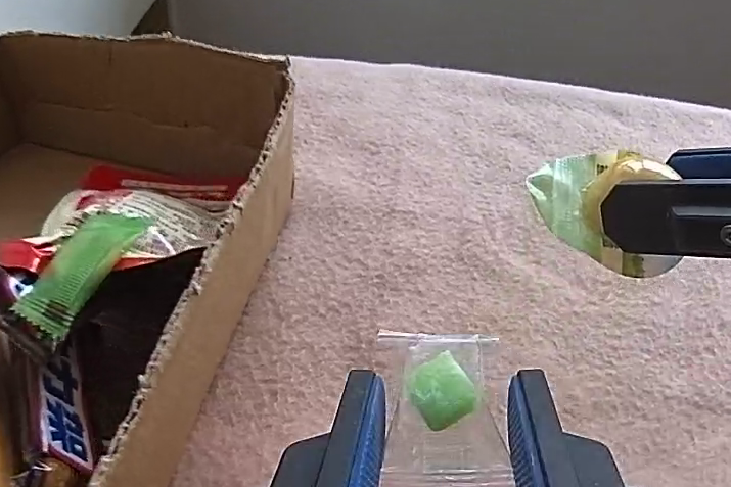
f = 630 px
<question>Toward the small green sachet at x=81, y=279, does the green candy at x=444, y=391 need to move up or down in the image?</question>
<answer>up</answer>
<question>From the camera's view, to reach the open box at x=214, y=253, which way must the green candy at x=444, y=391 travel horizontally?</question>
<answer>left</answer>
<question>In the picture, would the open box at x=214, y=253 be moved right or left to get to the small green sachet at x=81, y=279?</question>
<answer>left</answer>
